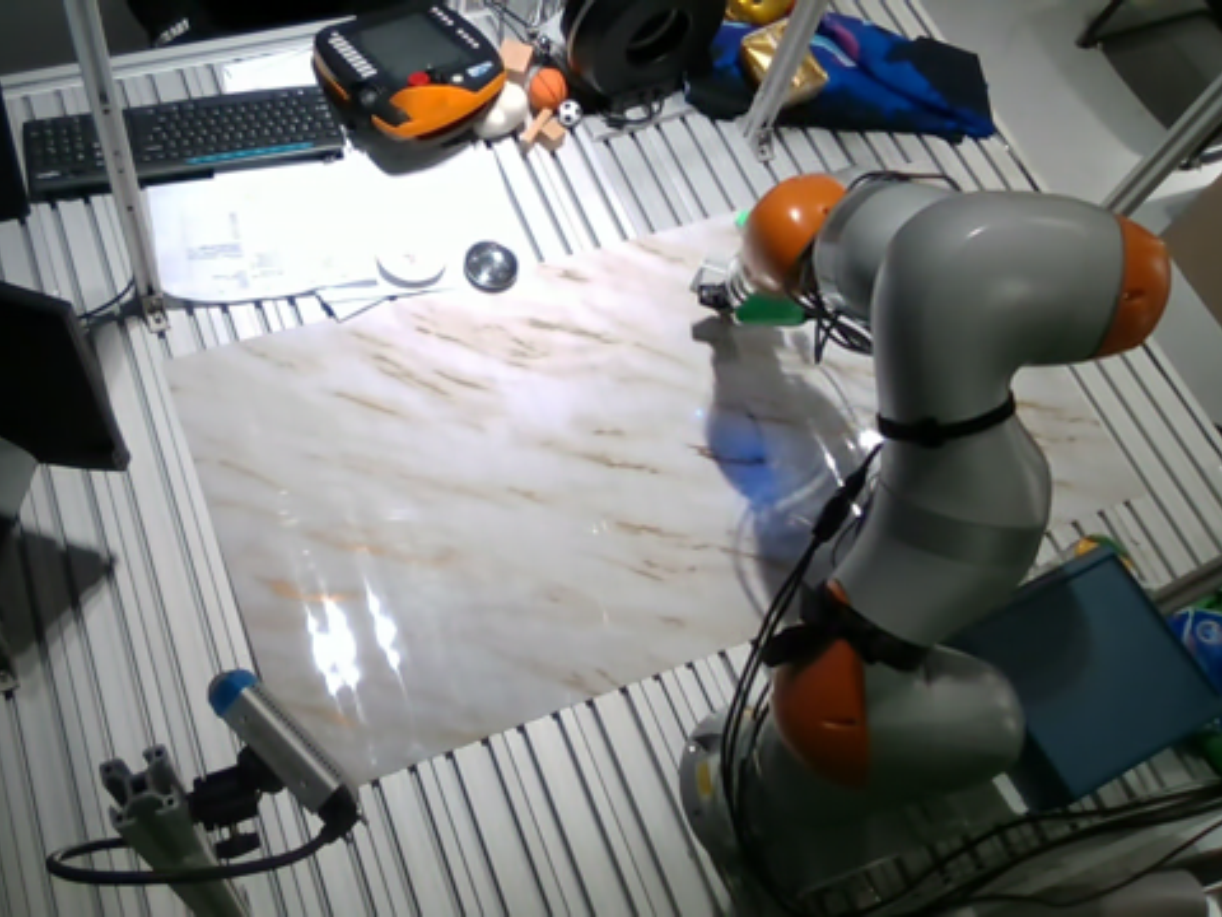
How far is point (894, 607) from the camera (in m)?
0.940
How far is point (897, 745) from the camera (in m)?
0.957
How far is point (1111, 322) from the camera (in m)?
0.853
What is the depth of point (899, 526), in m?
0.940
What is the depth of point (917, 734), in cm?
95.6
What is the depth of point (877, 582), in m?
0.951
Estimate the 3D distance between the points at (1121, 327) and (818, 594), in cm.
31.7
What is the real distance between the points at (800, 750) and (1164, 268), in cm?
47.3
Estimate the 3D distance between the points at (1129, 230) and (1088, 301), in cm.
6.8
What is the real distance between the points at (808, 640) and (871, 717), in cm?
7.9
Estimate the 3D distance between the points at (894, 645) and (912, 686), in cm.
4.1
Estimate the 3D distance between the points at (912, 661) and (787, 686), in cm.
10.5
